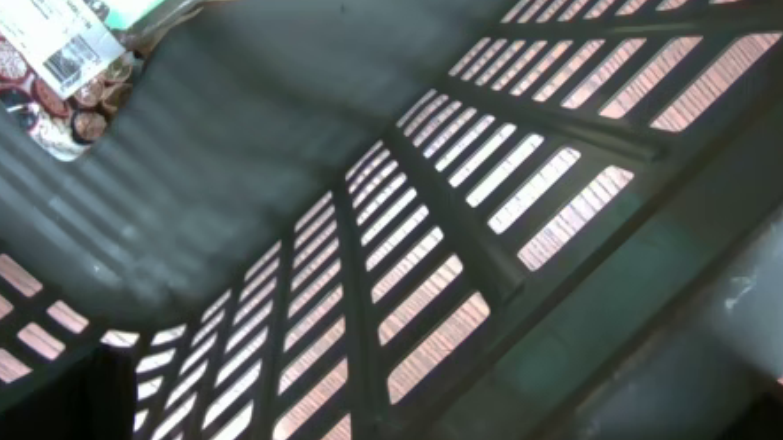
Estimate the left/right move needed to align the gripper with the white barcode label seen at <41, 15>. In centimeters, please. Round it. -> left by 16
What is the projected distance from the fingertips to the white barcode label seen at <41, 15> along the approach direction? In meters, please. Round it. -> 0.18
